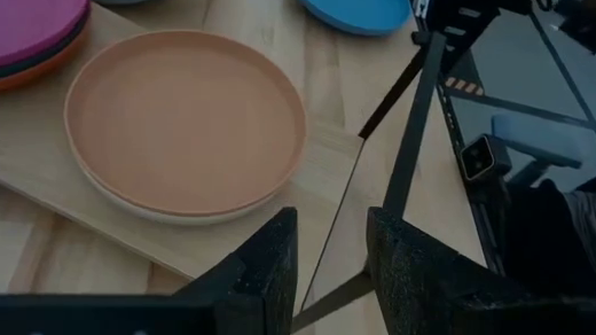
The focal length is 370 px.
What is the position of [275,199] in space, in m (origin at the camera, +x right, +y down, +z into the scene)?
(-0.019, 0.027, 0.320)

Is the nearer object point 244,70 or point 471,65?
point 244,70

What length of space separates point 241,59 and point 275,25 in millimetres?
186

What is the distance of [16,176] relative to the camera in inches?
10.49

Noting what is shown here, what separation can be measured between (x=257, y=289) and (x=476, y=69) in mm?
2723

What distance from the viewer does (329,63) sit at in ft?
1.655

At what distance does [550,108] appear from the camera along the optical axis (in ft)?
7.973

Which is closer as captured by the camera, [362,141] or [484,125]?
[362,141]

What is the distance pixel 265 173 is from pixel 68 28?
0.652 feet

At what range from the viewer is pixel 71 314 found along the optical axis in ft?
0.114

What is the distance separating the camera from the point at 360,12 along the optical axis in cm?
57.4

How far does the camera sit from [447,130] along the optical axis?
50.1cm

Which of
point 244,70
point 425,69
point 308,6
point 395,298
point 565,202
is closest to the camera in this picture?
point 395,298

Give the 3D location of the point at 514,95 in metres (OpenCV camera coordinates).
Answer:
(1.407, -0.467, 2.375)

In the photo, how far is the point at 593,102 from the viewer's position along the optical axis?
8.630 ft

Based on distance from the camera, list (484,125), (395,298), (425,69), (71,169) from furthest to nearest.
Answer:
(484,125) → (71,169) → (425,69) → (395,298)

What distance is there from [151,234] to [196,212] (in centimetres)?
4.7

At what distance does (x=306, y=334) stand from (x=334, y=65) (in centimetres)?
34.1

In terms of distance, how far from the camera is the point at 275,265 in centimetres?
7.0

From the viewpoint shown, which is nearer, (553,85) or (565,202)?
(565,202)

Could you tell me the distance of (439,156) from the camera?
468 mm

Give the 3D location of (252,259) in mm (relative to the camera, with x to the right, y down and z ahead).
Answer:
(-9, 18, 72)

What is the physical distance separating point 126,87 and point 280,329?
305mm
